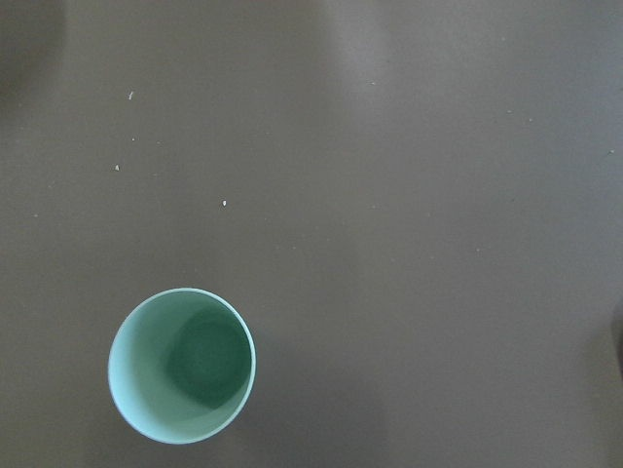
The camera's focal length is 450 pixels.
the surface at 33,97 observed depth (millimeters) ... 349
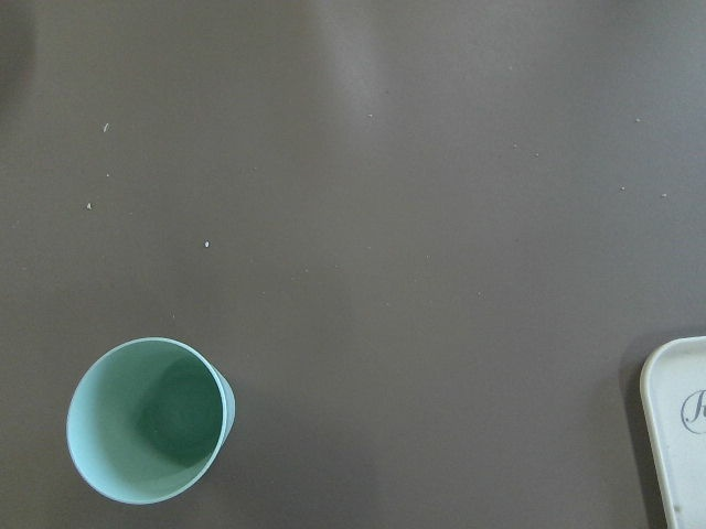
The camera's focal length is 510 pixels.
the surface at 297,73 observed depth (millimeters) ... 384
